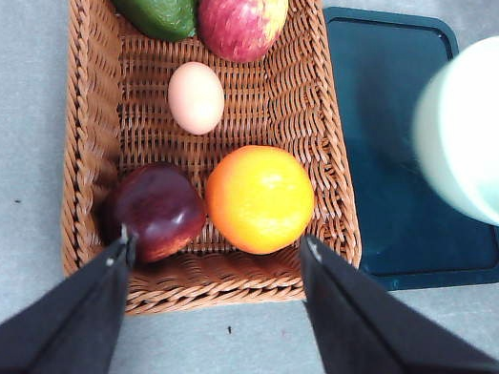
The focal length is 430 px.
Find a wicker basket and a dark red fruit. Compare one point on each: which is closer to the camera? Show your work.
Wicker basket: at (90, 88), depth ≈ 29.9 cm
Dark red fruit: at (156, 209), depth ≈ 26.9 cm
Compare the depths: 26.9 < 29.9
Closer to the camera: dark red fruit
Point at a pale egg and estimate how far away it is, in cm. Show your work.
Pixel: (197, 98)
Edges: (196, 62), (196, 135)
Span in the image = 135 − 62 = 73 px
Actual span ≈ 5.7 cm
Depth = focal length × actual span / span in the image = 430 × 5.7 / 73 = 33.6 cm
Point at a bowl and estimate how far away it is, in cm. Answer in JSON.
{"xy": [471, 135], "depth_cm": 37.7}
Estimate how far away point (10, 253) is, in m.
0.305
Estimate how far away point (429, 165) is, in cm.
31.9
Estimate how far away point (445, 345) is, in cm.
7.4
